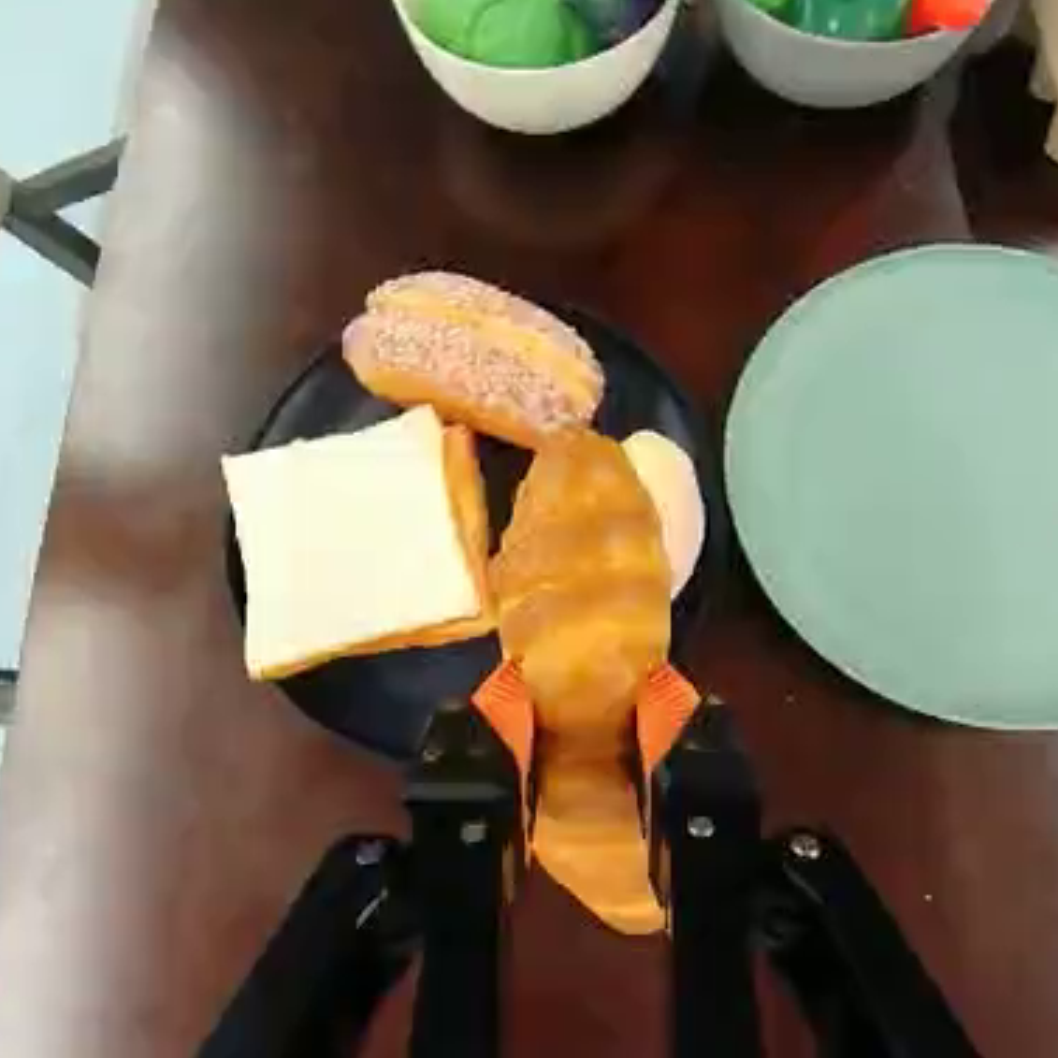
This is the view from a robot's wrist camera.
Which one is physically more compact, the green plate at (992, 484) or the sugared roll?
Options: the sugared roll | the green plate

the sugared roll

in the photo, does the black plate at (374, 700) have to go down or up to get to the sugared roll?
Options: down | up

up

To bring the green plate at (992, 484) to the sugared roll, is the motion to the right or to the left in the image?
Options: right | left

left

